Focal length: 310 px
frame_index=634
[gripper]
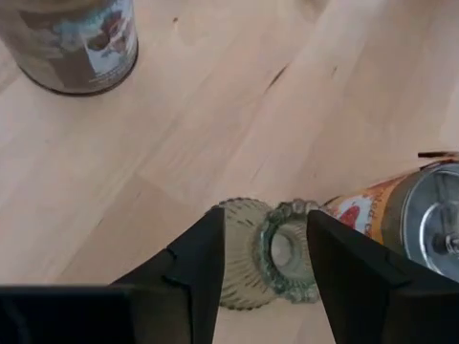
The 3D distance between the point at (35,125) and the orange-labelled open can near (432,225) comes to 0.22 metres.
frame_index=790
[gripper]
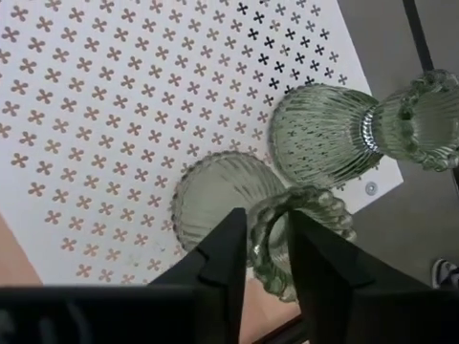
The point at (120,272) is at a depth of 0.17 metres.
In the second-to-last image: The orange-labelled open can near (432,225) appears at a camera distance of 0.13 metres.
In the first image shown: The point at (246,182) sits 0.21 metres from the camera.
